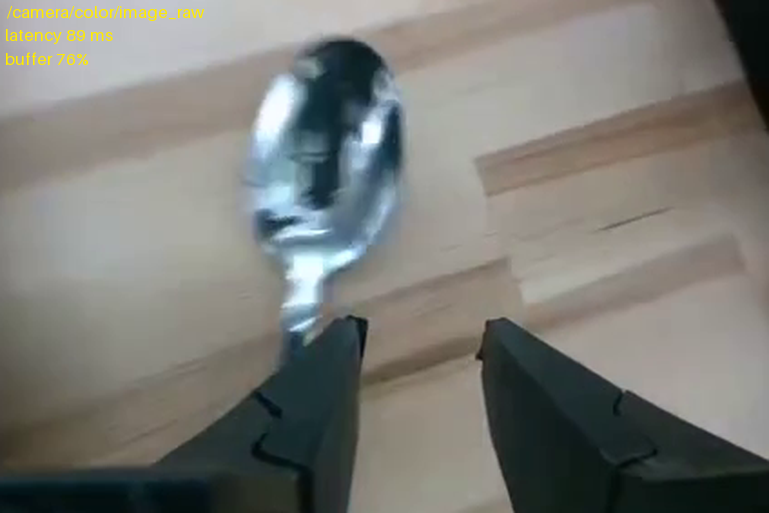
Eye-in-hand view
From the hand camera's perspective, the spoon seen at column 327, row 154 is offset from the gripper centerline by 2.7 centimetres up.
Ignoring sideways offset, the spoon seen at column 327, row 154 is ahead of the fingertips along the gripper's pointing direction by 4.6 centimetres.
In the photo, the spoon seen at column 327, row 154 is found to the left of the gripper.
